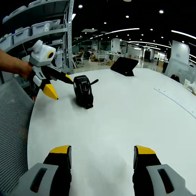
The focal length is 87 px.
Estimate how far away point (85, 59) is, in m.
4.555
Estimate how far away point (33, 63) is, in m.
0.175
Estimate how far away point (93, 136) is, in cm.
18.2
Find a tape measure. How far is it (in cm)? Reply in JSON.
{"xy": [83, 91], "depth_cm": 24.5}
